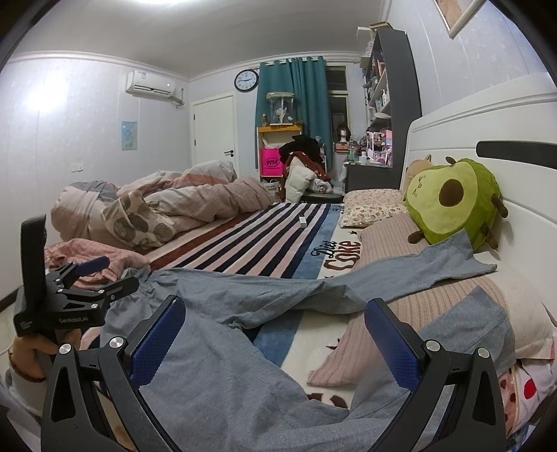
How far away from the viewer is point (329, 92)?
258.0 cm

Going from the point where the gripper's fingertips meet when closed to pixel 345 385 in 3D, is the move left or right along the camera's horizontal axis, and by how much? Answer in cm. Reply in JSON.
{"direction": "right", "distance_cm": 10.4}

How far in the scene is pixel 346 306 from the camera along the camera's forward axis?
1.206 ft

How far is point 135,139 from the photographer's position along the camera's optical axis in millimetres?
2289

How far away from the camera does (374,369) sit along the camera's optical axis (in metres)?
0.219

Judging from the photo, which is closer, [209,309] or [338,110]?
[209,309]

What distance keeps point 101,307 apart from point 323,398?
0.287 meters

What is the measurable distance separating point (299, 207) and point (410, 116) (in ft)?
3.553

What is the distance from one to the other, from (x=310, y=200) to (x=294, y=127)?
4.147 feet

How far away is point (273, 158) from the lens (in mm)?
2837

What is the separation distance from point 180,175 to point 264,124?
2.190 metres

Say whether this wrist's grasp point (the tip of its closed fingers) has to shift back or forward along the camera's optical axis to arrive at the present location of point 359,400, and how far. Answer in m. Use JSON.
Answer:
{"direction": "forward", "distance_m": 0.065}

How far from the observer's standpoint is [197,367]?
0.283 meters

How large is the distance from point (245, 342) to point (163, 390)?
168 mm

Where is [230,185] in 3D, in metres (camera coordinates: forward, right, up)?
(1.100, -0.224, 0.271)

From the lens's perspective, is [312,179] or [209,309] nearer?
[209,309]

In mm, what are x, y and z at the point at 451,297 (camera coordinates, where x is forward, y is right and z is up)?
(246, 288, -97)

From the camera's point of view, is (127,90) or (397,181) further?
(127,90)

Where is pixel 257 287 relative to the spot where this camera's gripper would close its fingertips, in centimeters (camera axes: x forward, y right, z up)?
(39.1, -3.9, -9.0)

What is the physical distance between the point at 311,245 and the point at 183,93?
148.48 inches

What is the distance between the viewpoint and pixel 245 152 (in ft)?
10.515

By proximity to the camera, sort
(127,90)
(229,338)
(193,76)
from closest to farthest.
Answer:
1. (229,338)
2. (127,90)
3. (193,76)

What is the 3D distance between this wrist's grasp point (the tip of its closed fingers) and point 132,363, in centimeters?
9.1

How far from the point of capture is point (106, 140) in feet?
6.041

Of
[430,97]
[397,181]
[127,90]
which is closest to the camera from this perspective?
[430,97]

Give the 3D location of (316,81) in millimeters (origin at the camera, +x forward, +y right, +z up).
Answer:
(2438, 629, 2215)

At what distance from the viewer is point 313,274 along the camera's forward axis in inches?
23.07
